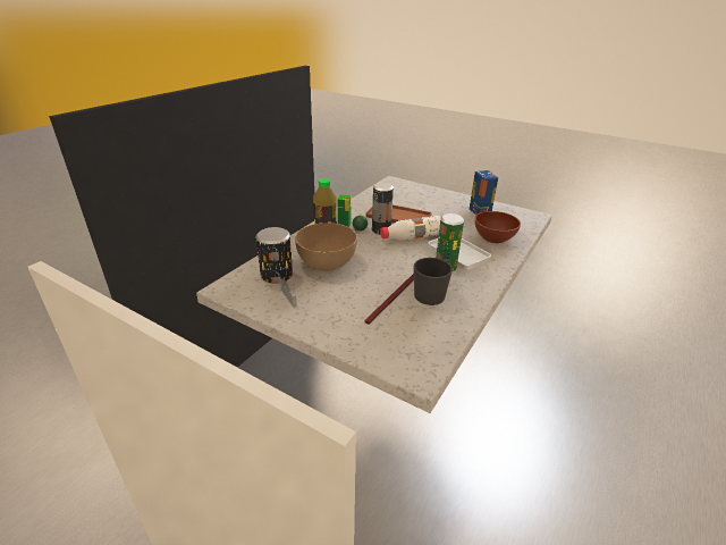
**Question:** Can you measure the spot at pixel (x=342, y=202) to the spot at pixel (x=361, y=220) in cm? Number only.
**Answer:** 7.2

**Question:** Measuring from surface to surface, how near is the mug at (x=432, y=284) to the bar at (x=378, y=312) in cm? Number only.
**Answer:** 2.3

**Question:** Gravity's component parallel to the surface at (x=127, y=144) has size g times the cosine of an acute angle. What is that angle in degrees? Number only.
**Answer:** 0

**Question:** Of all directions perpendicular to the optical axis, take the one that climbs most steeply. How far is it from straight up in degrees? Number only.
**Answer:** 33

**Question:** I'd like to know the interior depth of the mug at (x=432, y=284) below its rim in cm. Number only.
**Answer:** 7.2

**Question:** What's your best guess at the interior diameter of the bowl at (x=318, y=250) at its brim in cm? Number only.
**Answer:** 14.2

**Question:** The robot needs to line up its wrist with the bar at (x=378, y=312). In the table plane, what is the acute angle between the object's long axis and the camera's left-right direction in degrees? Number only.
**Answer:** 57

